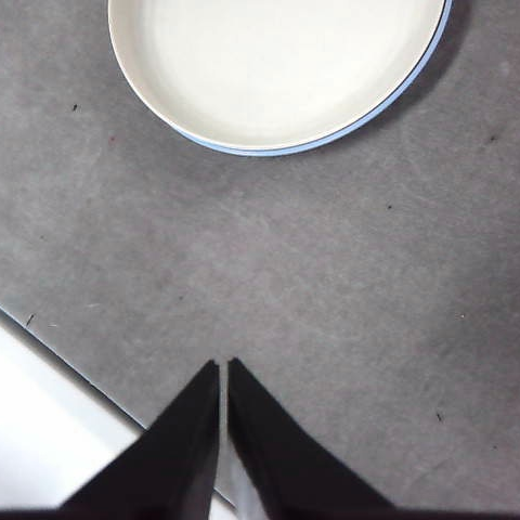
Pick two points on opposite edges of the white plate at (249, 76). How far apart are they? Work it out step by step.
True span ≈ 17.9 cm
Opposite edges: (127, 77), (414, 77)
Apparent span = 414 - 127 = 287 px
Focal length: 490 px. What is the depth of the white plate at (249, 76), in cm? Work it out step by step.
Distance from the camera = focal length × true span / apparent span = 490 × 17.9 / 287 = 30.6 cm
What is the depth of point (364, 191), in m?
0.29
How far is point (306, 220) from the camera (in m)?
0.30
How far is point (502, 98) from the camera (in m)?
0.28
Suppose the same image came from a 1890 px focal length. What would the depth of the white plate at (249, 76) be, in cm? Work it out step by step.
Distance from the camera = focal length × true span / apparent span = 1890 × 17.9 / 287 = 117.9 cm
